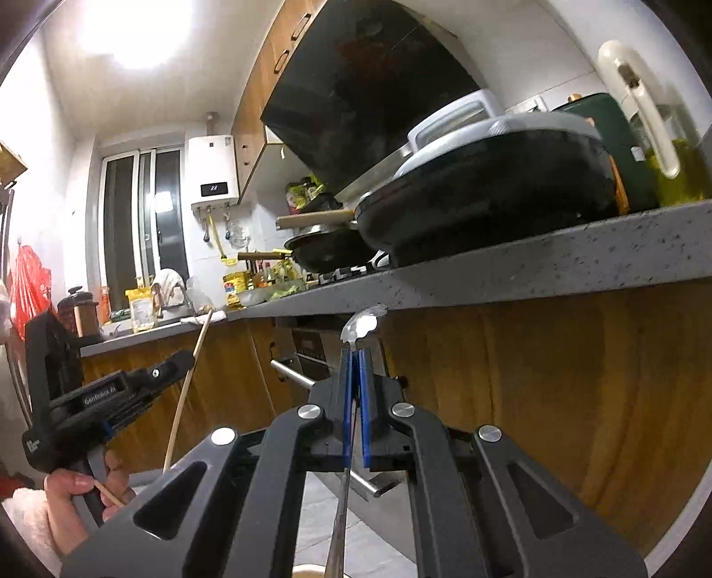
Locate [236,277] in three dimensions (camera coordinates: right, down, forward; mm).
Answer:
(-717, -86, 1578)

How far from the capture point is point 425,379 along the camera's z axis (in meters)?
0.313

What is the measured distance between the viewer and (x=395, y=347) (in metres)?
0.351

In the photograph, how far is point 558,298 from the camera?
0.165 metres

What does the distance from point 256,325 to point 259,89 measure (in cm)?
123.9

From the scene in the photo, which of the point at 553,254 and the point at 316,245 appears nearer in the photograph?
the point at 553,254

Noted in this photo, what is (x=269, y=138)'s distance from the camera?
1.130 m

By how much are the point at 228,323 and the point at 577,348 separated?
4.320 ft

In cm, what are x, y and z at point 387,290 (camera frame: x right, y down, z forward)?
(3.8, -0.1, 29.9)

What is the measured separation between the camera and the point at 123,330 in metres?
1.248

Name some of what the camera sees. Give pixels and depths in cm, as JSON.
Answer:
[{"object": "metal spoon", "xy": [362, 326], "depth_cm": 13.1}]

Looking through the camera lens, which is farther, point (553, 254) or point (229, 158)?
point (229, 158)

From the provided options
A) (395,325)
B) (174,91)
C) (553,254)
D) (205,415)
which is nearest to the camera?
(553,254)

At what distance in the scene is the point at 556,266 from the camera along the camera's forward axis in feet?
0.468

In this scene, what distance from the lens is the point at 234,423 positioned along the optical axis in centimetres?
117.3

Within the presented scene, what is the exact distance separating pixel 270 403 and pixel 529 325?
1348 mm

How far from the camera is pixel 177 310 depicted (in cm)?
144.8

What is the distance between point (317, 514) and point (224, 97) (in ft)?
8.212
